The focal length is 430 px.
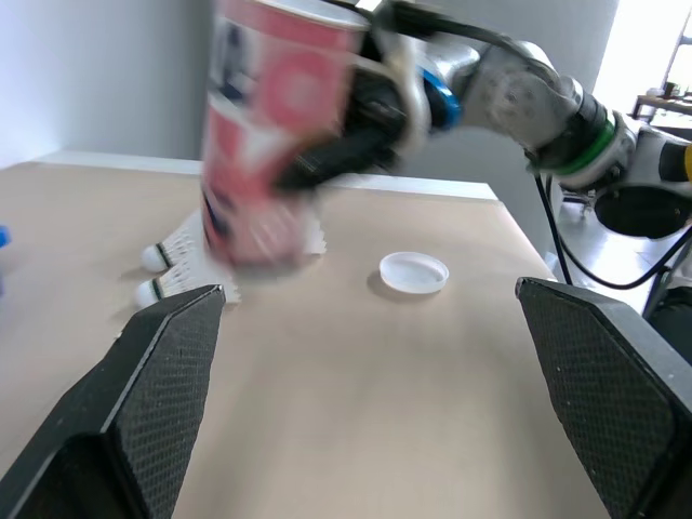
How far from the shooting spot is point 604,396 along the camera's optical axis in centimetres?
7.0

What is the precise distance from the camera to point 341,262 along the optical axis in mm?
450

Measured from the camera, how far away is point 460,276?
0.432m

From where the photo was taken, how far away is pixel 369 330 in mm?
346

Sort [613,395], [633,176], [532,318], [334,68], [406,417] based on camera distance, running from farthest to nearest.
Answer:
[633,176]
[406,417]
[334,68]
[532,318]
[613,395]

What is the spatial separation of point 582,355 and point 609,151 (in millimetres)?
304

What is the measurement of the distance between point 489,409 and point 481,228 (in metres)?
0.326

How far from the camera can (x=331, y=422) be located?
0.259 meters

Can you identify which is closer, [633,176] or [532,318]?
[532,318]

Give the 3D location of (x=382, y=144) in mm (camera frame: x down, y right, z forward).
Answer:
(-59, 17, 215)

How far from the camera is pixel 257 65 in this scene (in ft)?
0.586

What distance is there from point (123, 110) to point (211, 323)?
37.39 inches

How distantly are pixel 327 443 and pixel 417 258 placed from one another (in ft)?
0.828

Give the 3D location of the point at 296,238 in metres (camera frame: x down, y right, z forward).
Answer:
(-0.012, -0.029, 0.234)

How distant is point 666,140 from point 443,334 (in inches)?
9.07

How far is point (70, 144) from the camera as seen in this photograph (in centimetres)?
78.0

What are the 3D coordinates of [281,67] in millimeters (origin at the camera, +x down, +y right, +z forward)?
(-81, -29, 178)

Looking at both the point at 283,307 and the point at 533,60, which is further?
the point at 283,307

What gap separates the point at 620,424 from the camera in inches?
2.60

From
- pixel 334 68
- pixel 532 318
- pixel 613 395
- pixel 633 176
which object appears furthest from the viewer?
pixel 633 176

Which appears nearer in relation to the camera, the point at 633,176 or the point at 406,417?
the point at 406,417

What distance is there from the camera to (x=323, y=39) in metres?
0.175

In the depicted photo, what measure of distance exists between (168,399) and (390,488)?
7.35 inches
